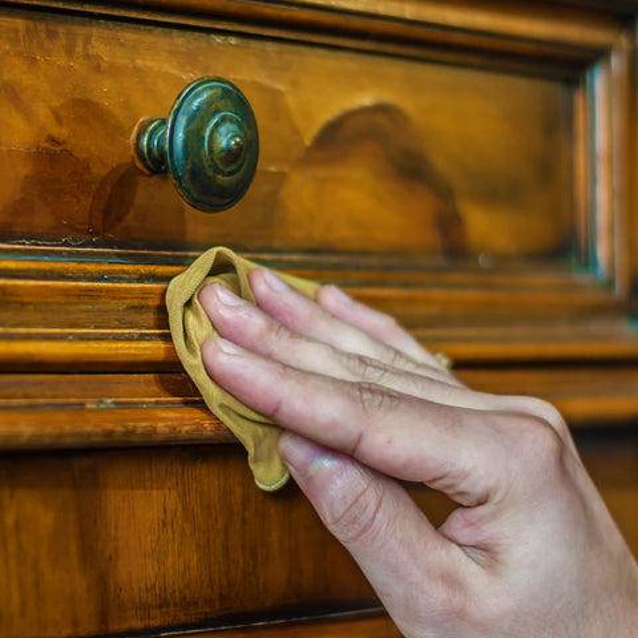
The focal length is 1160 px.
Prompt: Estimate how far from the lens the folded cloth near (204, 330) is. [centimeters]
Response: 33.6

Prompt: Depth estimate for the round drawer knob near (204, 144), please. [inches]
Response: 12.9

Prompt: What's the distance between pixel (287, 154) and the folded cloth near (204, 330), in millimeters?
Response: 77

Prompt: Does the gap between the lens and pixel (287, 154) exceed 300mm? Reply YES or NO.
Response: YES

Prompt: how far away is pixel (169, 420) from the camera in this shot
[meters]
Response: 0.331

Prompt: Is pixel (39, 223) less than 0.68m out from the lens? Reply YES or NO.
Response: YES

